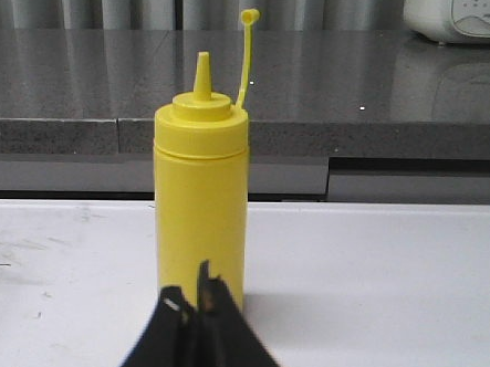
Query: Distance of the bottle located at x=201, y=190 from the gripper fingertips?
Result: Around 217 mm, I'd say.
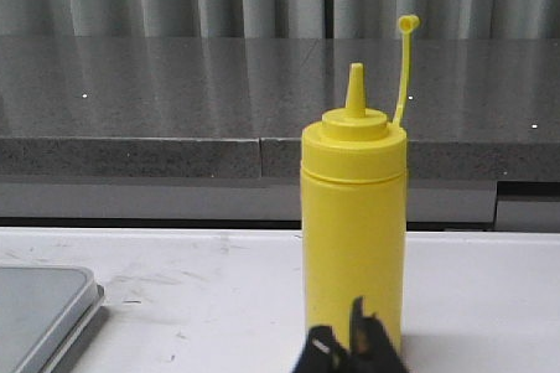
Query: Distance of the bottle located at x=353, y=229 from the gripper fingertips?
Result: Around 220 mm, I'd say.
